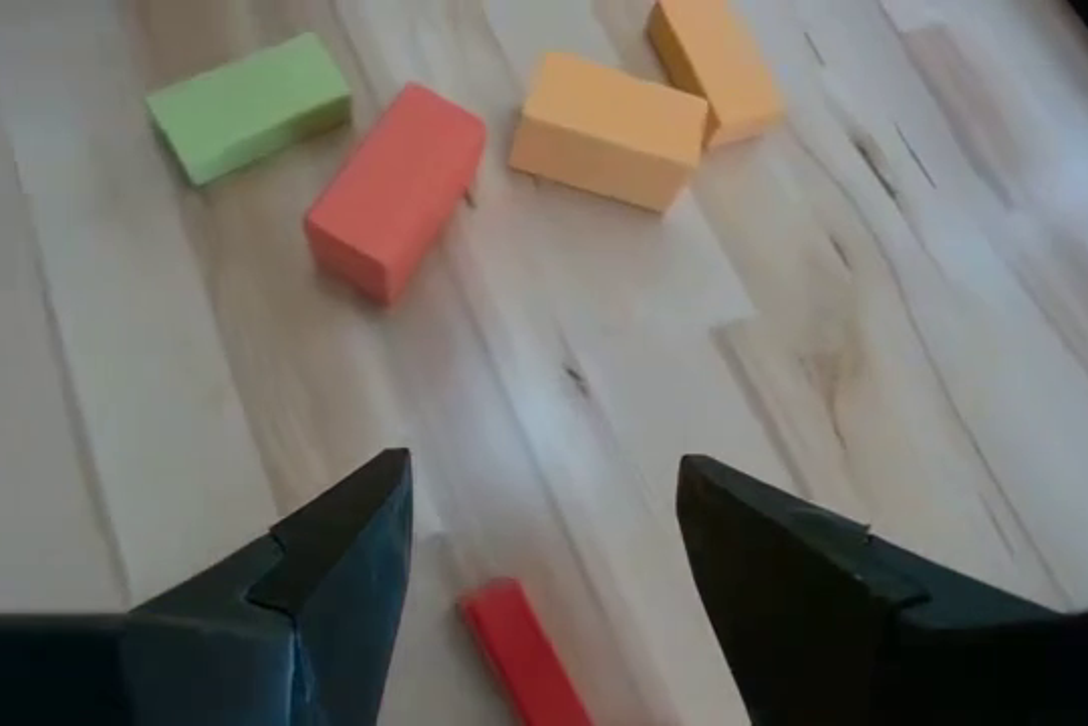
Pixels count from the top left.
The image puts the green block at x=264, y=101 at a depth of 8 in.
